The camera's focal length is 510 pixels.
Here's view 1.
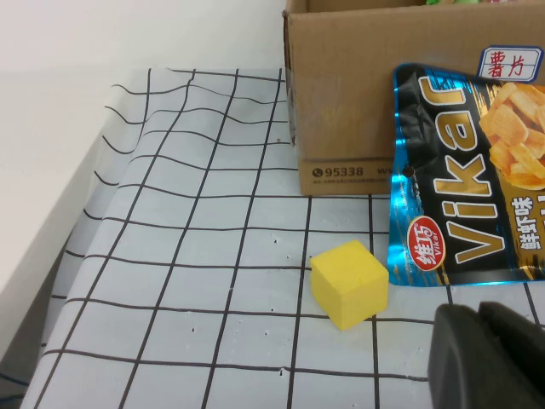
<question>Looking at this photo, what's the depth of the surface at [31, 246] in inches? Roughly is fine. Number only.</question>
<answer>17</answer>
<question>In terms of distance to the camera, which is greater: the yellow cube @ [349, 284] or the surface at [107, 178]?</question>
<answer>surface at [107, 178]</answer>
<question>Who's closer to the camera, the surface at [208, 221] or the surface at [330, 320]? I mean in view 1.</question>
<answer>surface at [330, 320]</answer>
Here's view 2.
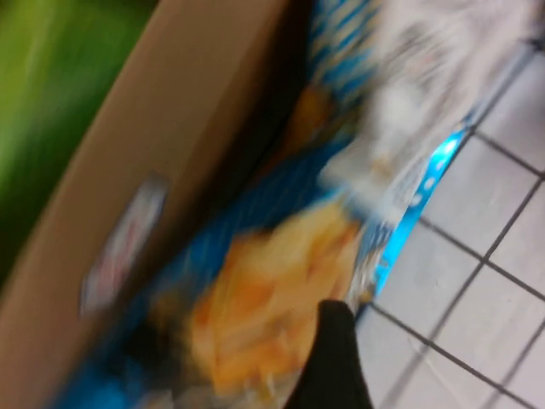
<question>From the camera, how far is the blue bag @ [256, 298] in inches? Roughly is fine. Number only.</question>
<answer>7</answer>
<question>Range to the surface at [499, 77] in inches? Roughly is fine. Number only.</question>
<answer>10</answer>
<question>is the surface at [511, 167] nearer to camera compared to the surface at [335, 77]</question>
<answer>No.</answer>
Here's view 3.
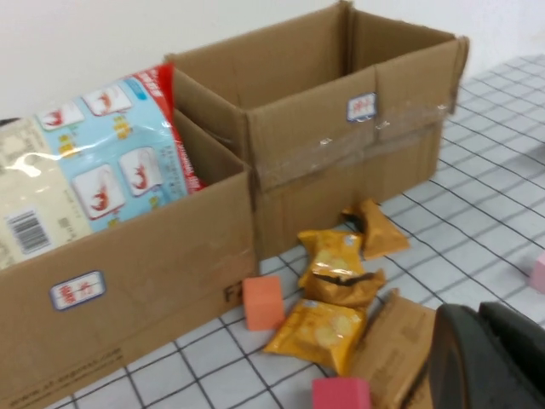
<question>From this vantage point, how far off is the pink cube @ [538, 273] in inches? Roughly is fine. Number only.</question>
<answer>20</answer>
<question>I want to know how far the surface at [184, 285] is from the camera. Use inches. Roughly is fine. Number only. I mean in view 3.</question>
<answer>18</answer>
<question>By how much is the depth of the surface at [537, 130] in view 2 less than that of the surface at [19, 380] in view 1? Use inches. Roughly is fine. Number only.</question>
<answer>3</answer>
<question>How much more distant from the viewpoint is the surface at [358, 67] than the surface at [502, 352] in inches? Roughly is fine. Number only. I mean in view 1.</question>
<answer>10</answer>
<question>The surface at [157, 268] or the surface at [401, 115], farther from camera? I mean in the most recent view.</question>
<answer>surface at [401, 115]</answer>
